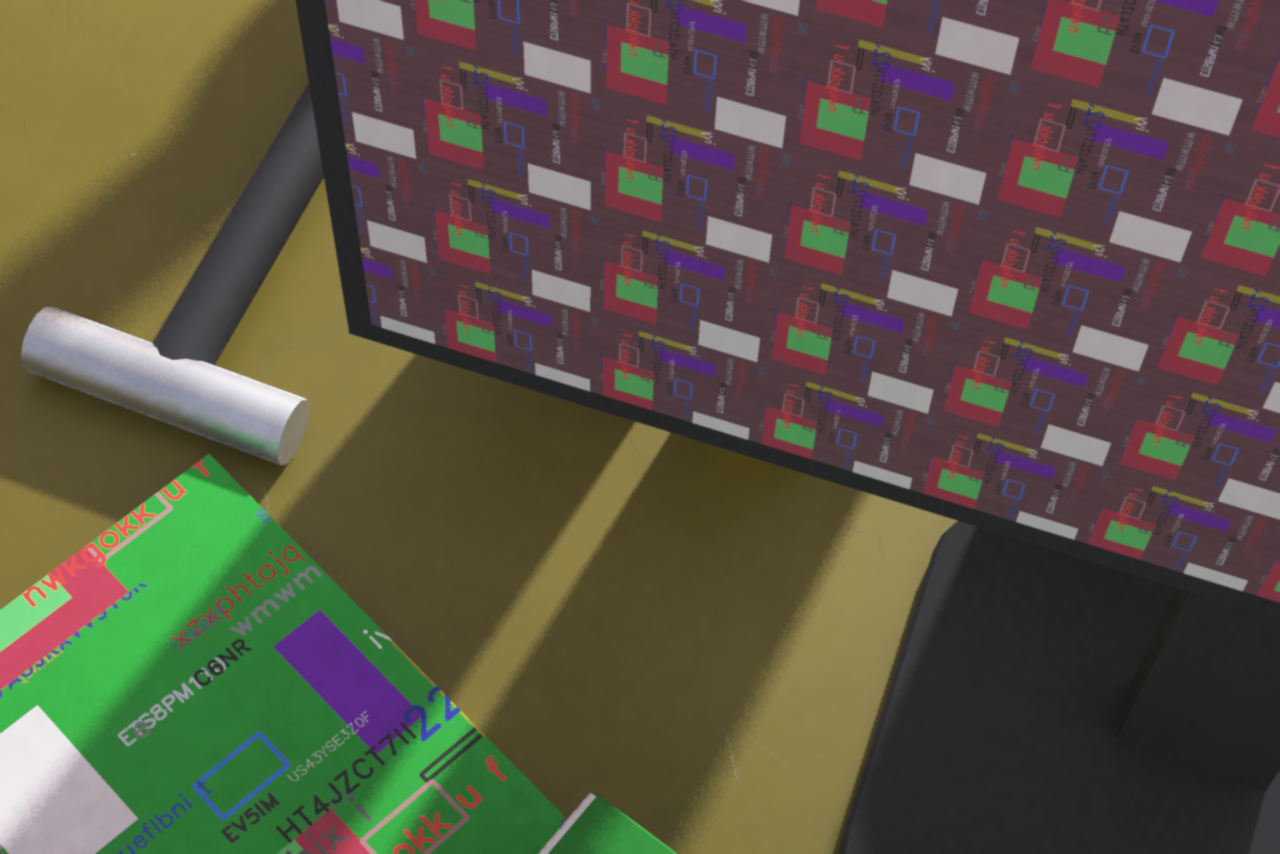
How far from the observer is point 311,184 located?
965mm

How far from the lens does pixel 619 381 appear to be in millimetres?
738

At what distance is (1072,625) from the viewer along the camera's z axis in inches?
34.61

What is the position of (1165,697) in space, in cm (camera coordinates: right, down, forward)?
(17.9, 9.2, 81.3)

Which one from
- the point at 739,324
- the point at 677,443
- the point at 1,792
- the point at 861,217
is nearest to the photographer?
the point at 861,217

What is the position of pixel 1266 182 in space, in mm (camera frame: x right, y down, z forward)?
(147, -58, 560)

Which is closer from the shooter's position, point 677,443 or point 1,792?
point 1,792

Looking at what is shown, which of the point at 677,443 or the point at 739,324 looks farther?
the point at 677,443

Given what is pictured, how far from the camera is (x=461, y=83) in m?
0.635

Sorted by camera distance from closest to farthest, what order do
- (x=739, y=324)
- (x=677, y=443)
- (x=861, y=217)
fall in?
1. (x=861, y=217)
2. (x=739, y=324)
3. (x=677, y=443)

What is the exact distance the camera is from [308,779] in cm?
84.1

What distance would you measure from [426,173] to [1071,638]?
13.09 inches

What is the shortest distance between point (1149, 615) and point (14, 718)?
415mm

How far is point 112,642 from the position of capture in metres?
0.866

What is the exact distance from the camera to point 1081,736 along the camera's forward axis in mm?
857

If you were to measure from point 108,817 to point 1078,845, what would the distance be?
13.38 inches

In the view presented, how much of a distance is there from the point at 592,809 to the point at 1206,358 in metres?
0.249

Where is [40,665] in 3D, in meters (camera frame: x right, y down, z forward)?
(-0.217, 0.086, 0.861)

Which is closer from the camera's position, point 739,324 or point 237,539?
point 739,324

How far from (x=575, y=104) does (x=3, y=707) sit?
1.184 ft

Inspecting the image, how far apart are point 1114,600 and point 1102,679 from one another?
3.3cm

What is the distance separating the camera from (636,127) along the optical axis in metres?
0.625

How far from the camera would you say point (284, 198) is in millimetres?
953
